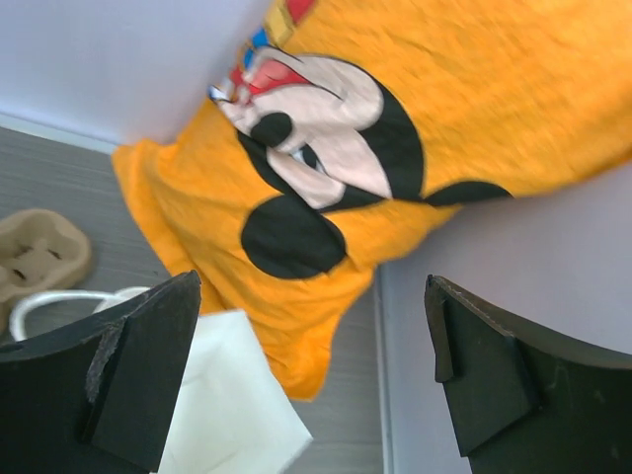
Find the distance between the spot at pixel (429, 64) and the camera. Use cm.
About 34.4 centimetres.
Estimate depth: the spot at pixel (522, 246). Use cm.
About 49.3 centimetres.
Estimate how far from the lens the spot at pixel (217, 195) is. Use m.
About 0.499 metres.
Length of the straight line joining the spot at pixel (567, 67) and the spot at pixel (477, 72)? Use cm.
About 7.5 centimetres.
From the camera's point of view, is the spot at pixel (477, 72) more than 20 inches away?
No.
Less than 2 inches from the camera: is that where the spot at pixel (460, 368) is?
No.
